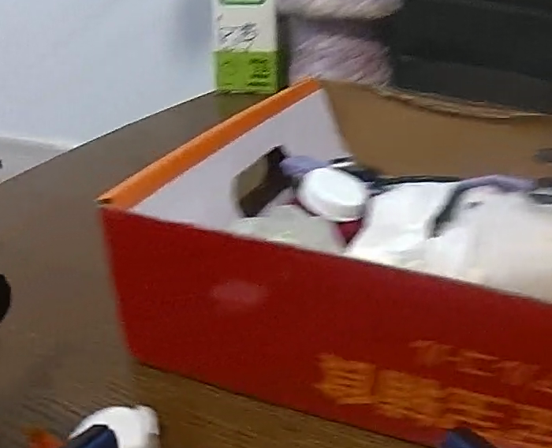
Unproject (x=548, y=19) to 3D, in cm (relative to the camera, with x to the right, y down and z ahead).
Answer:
(23.1, -18.3, 44.6)

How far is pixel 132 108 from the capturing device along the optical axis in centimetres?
88.8

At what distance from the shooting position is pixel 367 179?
0.278m

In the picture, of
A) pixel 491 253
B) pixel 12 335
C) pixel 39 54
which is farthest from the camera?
pixel 39 54

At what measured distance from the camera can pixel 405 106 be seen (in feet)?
1.212

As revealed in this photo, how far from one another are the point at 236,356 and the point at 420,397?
6.7cm

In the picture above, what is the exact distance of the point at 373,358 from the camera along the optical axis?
17.8 centimetres

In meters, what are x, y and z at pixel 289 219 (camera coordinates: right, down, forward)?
(0.005, -0.002, 0.222)

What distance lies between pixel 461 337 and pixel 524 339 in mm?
18

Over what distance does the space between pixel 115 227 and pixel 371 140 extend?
0.228 meters

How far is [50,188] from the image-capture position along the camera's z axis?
16.38 inches

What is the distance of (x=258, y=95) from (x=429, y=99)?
1.024 feet

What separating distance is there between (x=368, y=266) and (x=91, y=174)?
0.328 metres

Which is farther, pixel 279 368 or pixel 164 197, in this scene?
pixel 164 197

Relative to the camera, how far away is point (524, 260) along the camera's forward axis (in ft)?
0.694

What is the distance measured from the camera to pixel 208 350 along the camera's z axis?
21.1 centimetres

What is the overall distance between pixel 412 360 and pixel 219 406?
0.079 m

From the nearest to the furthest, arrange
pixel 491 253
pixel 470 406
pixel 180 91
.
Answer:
1. pixel 470 406
2. pixel 491 253
3. pixel 180 91

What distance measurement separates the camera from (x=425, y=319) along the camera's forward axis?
6.41 inches

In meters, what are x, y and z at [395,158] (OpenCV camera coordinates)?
(0.079, -0.045, 0.386)

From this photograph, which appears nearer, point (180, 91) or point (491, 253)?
point (491, 253)

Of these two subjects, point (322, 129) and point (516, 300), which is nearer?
point (516, 300)

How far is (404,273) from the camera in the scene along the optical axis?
0.160 m
